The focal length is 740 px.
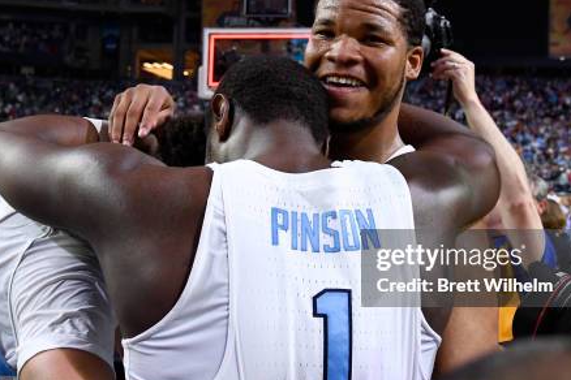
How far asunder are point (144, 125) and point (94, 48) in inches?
1344

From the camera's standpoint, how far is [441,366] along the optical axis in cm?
170

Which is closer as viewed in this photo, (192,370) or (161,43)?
(192,370)

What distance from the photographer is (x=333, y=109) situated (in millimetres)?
1913

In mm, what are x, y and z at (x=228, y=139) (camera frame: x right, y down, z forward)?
(-125, -110, 1629)

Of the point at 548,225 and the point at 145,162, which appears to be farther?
the point at 548,225

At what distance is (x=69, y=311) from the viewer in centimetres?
150

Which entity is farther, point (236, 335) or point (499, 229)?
point (499, 229)

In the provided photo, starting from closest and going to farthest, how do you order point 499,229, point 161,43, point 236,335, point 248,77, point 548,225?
point 236,335 < point 248,77 < point 499,229 < point 548,225 < point 161,43

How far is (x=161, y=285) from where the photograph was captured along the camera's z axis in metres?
1.35

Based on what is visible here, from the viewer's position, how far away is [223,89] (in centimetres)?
167

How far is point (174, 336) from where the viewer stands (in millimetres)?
1345

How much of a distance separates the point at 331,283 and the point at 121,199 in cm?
42

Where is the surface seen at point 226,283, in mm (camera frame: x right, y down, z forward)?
(-108, 170, 1356)

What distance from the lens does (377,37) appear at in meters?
1.94

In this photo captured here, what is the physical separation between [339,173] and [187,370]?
19.0 inches

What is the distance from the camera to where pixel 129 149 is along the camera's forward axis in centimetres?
148

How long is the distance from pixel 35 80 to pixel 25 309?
3292 cm

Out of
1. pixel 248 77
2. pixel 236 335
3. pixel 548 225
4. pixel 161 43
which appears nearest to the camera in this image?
pixel 236 335

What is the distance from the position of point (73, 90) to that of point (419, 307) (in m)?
31.7

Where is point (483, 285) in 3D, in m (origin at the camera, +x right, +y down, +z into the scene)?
(0.54, 0.26, 2.04)

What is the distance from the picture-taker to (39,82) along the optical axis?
32.1 meters

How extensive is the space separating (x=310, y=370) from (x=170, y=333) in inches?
10.4
